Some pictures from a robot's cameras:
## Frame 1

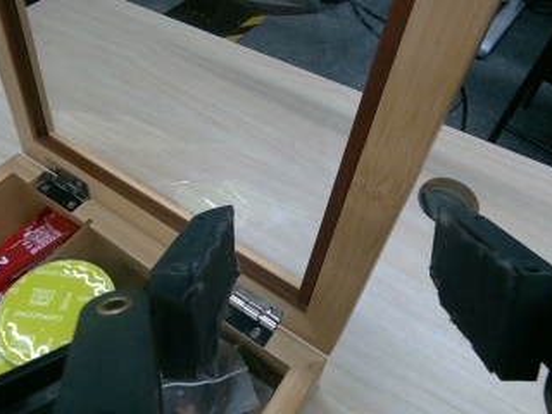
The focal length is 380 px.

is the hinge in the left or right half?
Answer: left
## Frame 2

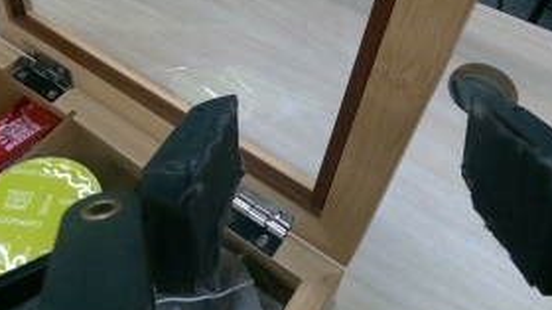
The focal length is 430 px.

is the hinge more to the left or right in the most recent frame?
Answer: left
